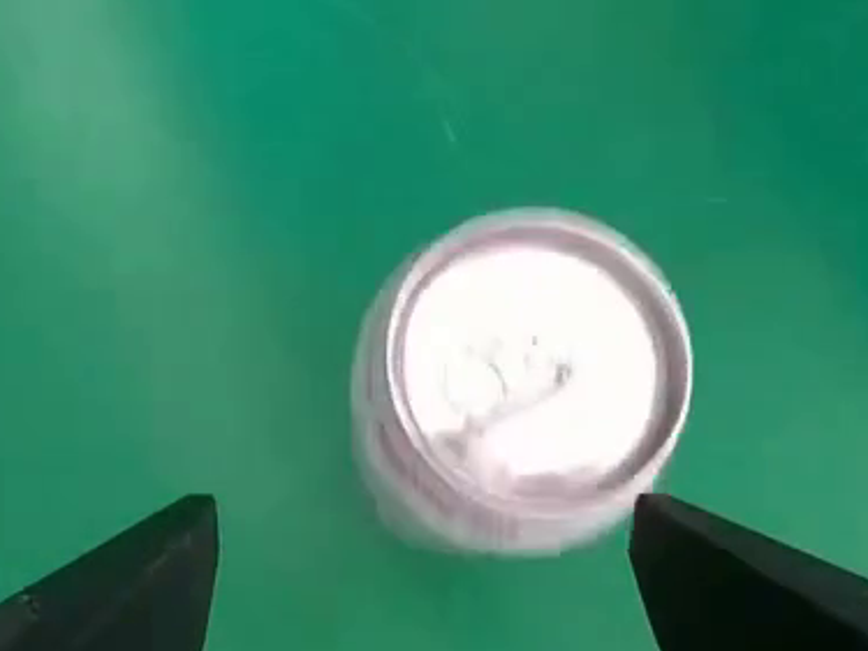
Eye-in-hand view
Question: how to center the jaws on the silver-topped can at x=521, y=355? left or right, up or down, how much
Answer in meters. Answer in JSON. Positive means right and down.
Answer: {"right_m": 0.017, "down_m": -0.016}

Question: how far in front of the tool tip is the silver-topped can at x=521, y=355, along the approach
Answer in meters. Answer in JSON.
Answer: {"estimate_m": 0.035}

